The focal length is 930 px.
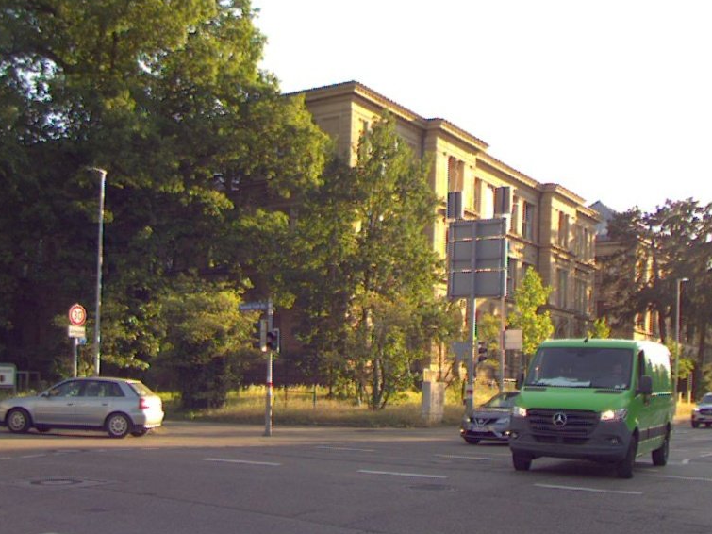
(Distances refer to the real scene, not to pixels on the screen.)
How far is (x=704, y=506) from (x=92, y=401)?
47.7 feet

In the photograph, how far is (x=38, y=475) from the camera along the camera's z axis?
477 inches

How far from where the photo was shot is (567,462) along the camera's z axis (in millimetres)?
16486

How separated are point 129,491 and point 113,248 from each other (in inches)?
1238

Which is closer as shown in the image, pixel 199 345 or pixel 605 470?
pixel 605 470

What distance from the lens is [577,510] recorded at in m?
10.5

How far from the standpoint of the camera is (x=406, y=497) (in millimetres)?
11041

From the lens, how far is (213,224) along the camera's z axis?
43.2m

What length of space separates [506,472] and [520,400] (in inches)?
69.6

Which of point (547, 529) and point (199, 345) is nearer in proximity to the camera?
point (547, 529)

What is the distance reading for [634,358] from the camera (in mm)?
17030

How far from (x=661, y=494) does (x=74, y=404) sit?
45.9 feet

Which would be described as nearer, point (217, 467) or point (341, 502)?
point (341, 502)

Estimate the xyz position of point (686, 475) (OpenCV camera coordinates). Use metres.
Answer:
(5.22, 3.19, 15.01)

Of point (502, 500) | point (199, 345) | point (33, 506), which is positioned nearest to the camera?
point (33, 506)

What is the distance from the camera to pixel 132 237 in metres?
39.8

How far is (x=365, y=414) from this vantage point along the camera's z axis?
1258 inches

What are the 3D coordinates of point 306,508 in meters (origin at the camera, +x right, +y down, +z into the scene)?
(-0.54, 2.53, 9.92)

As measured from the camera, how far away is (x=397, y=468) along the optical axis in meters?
14.2

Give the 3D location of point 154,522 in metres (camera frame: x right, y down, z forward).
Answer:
(-1.92, 2.32, 8.52)

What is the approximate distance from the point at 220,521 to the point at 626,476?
7.76 metres

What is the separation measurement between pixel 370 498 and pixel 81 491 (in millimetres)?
3423

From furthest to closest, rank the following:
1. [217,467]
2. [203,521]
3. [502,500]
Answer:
[217,467], [502,500], [203,521]
